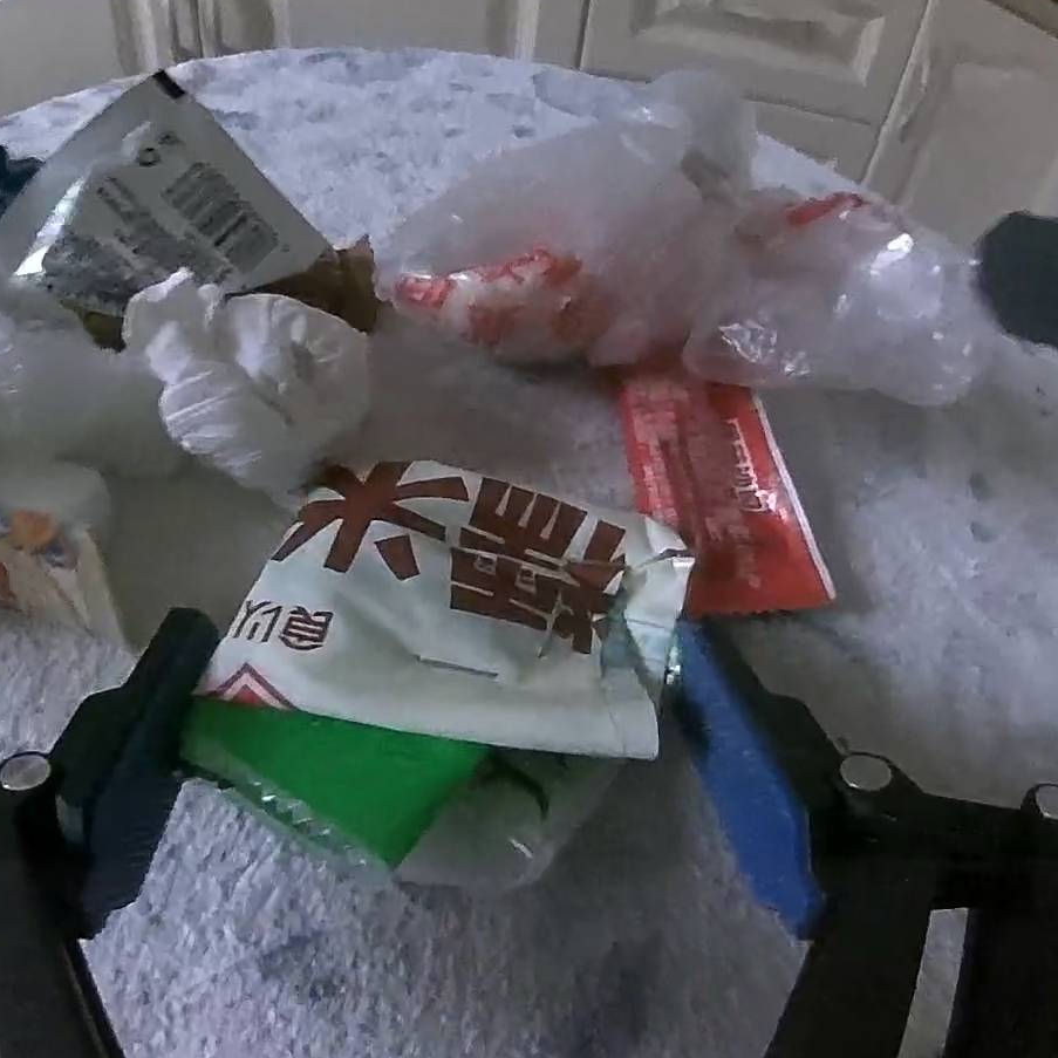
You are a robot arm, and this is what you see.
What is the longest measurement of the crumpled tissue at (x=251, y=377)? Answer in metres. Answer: Around 0.053 m
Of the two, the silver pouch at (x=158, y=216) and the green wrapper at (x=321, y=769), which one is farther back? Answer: The silver pouch
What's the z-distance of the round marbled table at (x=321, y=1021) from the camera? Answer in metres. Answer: Around 0.095 m
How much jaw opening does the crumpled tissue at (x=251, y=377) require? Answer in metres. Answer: Around 0.037 m
